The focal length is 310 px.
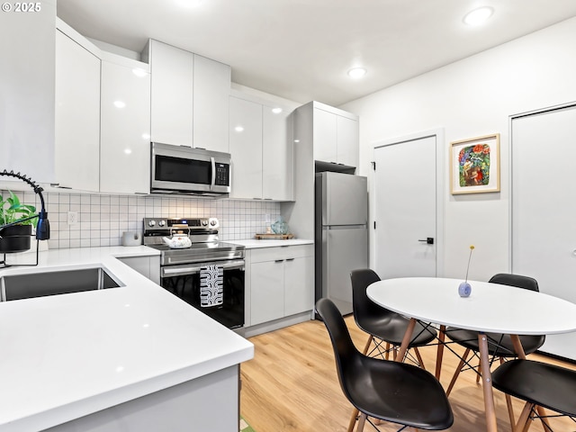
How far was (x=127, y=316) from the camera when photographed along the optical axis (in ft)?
2.91

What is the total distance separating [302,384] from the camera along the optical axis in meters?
2.17

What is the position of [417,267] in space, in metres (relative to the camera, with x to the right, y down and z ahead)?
(1.40, 0.56, 3.37)

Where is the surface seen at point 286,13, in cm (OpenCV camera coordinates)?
(-1, -154, 236)

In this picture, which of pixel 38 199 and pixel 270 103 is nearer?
pixel 38 199

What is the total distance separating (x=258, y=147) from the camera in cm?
344

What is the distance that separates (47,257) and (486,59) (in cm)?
394

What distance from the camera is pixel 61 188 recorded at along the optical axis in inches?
86.8

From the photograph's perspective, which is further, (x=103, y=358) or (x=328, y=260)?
(x=328, y=260)

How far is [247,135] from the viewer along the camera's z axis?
132 inches

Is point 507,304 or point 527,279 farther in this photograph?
point 527,279

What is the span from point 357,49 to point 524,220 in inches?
82.9

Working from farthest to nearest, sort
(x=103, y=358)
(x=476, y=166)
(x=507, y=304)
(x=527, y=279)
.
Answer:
1. (x=476, y=166)
2. (x=527, y=279)
3. (x=507, y=304)
4. (x=103, y=358)

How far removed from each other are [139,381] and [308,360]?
222 cm

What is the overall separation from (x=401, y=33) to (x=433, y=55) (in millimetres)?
559

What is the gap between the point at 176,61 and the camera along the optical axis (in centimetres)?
284

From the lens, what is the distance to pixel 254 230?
3.81 meters

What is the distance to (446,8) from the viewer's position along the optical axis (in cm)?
230

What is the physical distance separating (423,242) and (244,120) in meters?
2.32

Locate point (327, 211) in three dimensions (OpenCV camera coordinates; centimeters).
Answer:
(44, -5, 346)

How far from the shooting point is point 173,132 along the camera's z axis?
112 inches

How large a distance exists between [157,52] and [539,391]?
3396mm

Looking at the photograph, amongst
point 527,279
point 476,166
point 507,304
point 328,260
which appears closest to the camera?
point 507,304
